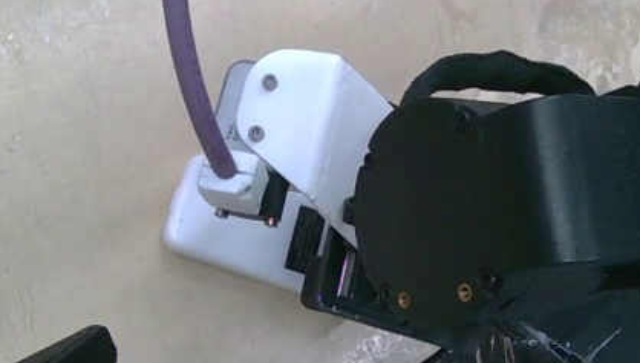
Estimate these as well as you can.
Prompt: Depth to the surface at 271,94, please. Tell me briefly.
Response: Estimated at 23.3 centimeters.

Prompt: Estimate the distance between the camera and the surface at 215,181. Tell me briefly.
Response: Depth: 20.8 centimeters.

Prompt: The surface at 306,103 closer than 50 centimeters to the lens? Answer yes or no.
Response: yes

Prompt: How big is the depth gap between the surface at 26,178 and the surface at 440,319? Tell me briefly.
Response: Just about 17.6 centimeters.

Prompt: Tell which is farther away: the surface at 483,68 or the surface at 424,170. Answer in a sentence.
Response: The surface at 483,68 is deeper.

